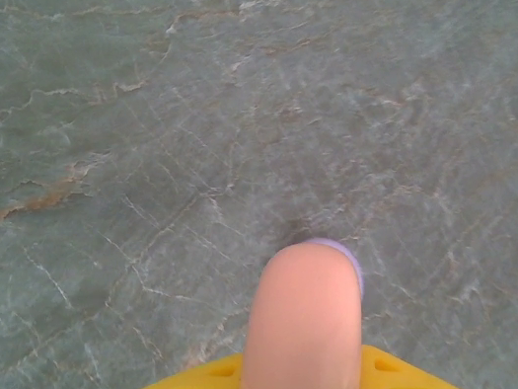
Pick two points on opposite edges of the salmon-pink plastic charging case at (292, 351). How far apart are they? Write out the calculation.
Actual size ≈ 1.9 cm
Opposite edges: (245, 350), (360, 353)
Size in pixels = √((360 - 245)² + (353 - 350)²) = 115 px
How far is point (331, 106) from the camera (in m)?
0.25
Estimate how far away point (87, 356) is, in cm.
16.2
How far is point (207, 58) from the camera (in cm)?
21.6
